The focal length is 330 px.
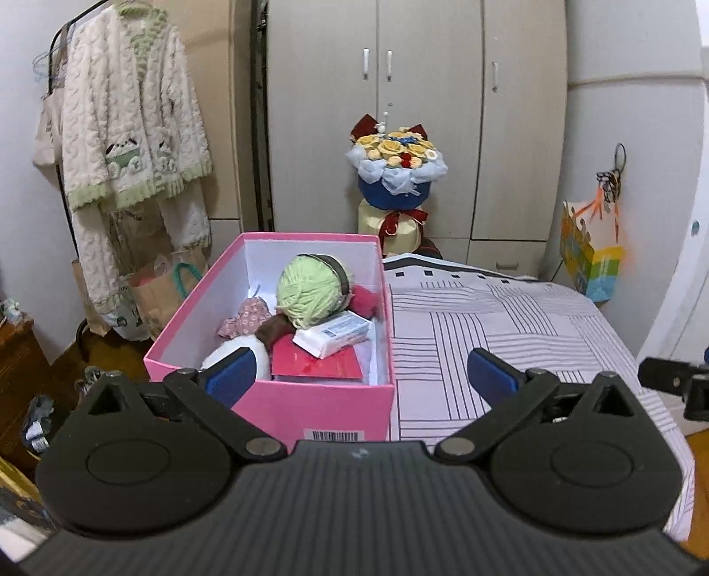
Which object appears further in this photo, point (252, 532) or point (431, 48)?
point (431, 48)

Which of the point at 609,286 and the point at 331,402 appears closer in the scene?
the point at 331,402

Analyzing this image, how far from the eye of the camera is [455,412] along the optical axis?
12.87 inches

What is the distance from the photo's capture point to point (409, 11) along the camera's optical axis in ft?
2.61

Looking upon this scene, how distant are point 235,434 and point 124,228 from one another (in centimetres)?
154.8

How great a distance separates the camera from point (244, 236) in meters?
0.47

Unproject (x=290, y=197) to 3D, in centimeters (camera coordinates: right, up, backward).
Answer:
(-23.0, 25.5, -108.6)

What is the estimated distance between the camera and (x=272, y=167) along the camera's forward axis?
1.04 meters

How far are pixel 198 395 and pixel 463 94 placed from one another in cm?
111.6

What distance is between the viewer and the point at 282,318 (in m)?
0.36

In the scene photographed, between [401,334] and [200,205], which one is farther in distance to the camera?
[200,205]

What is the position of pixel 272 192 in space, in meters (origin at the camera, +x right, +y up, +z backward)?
(-0.291, 0.276, -1.078)

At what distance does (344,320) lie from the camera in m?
0.38

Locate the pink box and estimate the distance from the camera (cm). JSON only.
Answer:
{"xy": [310, 402], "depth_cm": 22.6}

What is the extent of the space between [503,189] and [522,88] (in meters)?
0.38

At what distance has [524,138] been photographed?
98.3 centimetres

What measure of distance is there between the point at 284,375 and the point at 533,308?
416 millimetres

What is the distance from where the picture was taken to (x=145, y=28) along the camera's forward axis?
65.2cm
